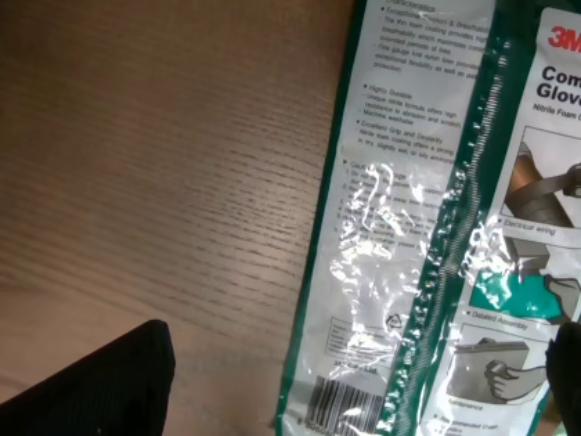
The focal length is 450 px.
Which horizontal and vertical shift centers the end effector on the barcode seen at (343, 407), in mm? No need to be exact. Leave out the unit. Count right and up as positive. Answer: [-7, -129]
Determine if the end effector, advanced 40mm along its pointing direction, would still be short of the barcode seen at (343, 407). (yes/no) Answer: yes
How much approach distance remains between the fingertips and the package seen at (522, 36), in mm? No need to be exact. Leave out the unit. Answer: 116
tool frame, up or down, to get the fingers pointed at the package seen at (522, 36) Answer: up
